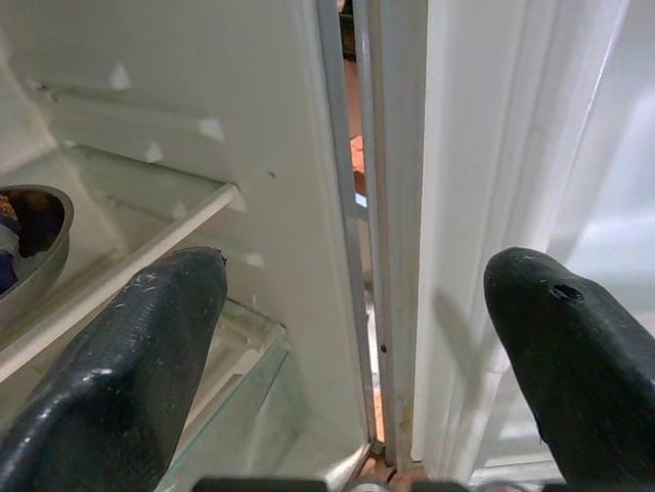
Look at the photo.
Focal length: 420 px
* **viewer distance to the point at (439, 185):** 22.6 cm.
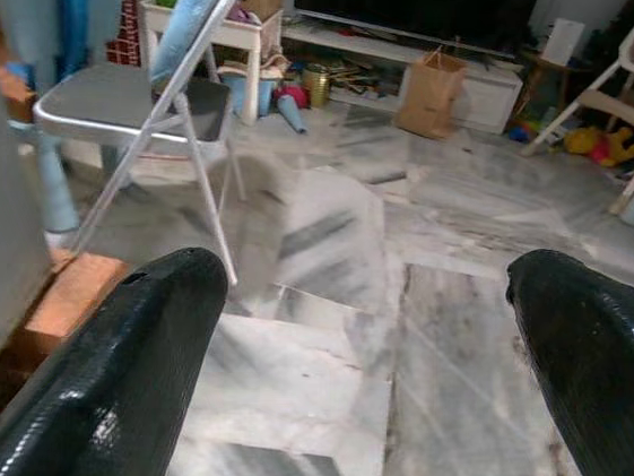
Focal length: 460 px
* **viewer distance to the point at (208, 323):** 9.7 cm.
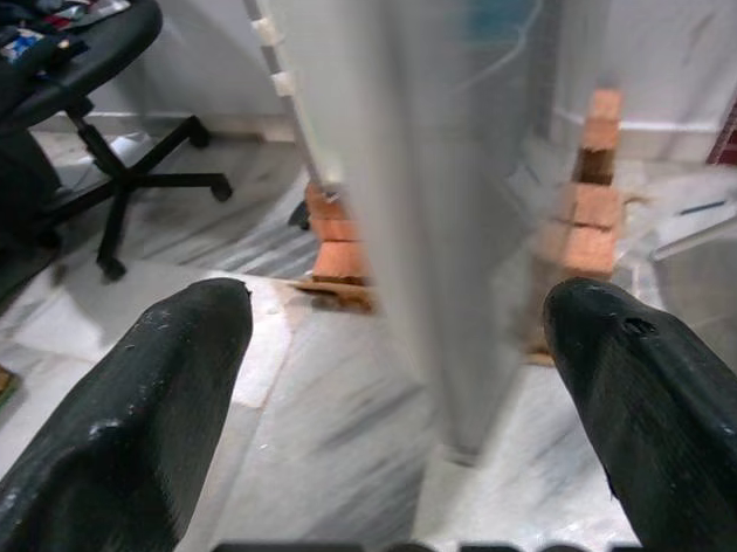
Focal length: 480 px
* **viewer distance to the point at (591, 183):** 89.7 cm.
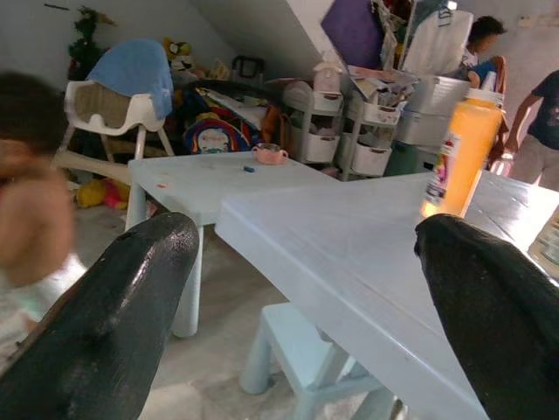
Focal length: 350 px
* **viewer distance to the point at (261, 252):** 36.7 cm.
